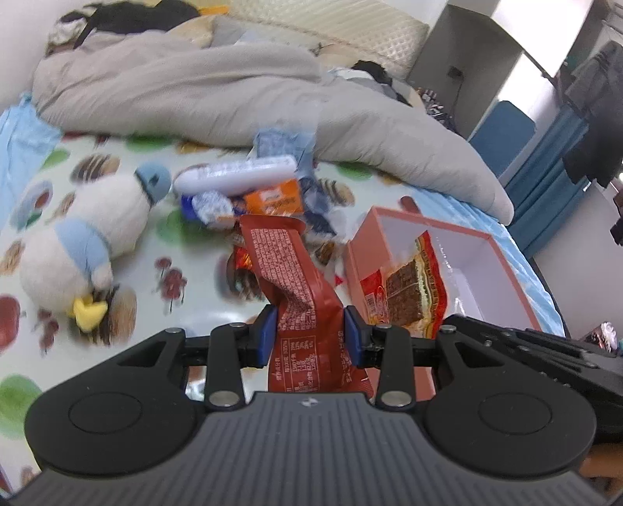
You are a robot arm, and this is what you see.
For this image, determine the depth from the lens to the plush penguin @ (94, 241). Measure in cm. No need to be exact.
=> About 27 centimeters.
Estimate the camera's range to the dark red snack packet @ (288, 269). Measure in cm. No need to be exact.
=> About 16 centimeters.
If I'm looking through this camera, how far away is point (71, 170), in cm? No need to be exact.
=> About 41 centimeters.
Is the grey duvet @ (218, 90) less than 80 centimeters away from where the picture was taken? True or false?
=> True.
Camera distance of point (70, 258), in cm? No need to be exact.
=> About 23 centimeters.
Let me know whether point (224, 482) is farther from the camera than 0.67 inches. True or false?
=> True.
